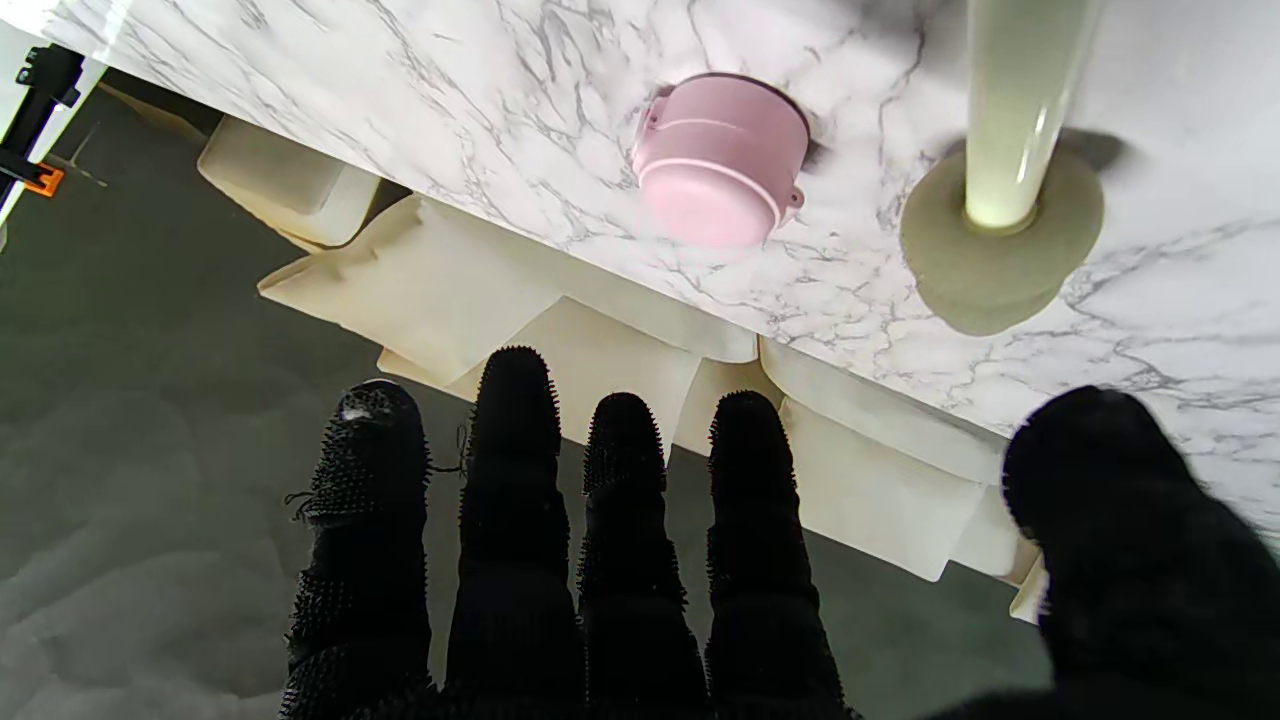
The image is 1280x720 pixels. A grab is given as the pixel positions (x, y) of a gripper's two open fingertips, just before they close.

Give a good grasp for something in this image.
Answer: [[616, 115], [818, 186]]

